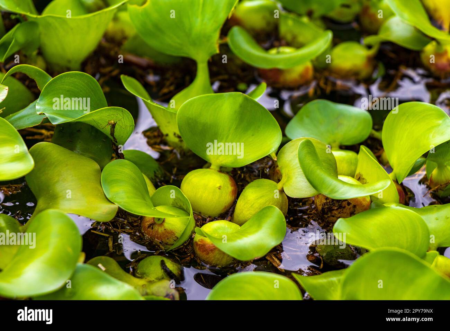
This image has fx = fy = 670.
Input: Could you figure out which of the bulbous float near <209, 191> and the heart-shaped leaf near <93, 287> is farther away?
a) the bulbous float
b) the heart-shaped leaf
Output: a) the bulbous float
Input: How wide is the bulbous float near <209, 191>, so I know how far to open the claw?
a) 35 mm
b) 70 mm
Output: a) 35 mm
Input: What is the true 3D distance from the heart-shaped leaf near <93, 287> to the bulbous float near <209, 191>?
a) 215 mm
b) 466 mm
c) 99 mm
Output: c) 99 mm
